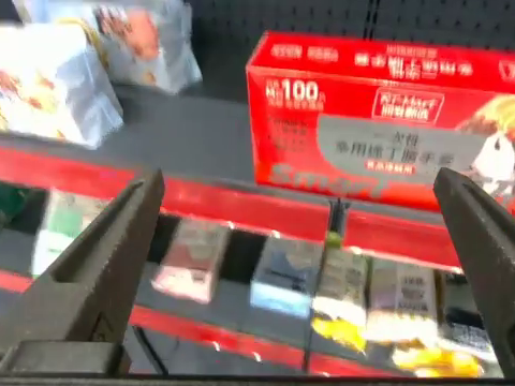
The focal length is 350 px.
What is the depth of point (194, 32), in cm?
54.3
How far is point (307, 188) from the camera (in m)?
0.322
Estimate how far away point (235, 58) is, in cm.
51.3
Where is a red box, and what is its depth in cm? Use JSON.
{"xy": [374, 112], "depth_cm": 25.3}
